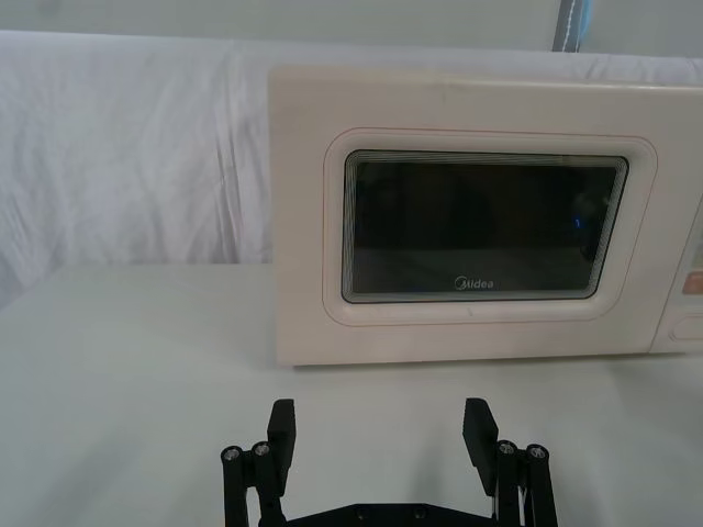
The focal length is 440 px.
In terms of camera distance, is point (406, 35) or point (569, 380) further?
point (406, 35)

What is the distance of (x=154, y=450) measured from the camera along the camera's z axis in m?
0.315

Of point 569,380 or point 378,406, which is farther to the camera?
point 569,380

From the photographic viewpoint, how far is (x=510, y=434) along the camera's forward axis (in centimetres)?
33.4

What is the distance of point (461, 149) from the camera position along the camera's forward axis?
12.66 inches

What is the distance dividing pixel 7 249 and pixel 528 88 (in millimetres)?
751

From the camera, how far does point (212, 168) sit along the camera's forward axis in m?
0.648

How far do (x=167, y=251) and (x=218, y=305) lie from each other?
0.227 meters

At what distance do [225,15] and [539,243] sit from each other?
75.3cm

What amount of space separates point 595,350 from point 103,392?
447mm

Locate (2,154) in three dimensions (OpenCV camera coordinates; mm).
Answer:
(-501, -157, 614)

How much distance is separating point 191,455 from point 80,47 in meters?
0.570

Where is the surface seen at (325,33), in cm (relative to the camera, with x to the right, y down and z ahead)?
(-5.6, -44.9, 83.9)

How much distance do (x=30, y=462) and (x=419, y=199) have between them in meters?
0.338

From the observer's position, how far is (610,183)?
35.0 centimetres

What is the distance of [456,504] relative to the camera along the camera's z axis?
279 mm

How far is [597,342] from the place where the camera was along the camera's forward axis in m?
0.407

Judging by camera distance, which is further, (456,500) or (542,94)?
(542,94)

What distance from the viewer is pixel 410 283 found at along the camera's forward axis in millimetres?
368

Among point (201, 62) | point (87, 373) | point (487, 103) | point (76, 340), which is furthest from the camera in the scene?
point (201, 62)

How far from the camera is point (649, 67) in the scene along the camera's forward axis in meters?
0.672

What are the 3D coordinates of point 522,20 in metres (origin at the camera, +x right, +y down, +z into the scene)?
(0.332, -0.484, 0.854)

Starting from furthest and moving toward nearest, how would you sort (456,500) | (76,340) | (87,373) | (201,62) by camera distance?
(201,62) → (76,340) → (87,373) → (456,500)
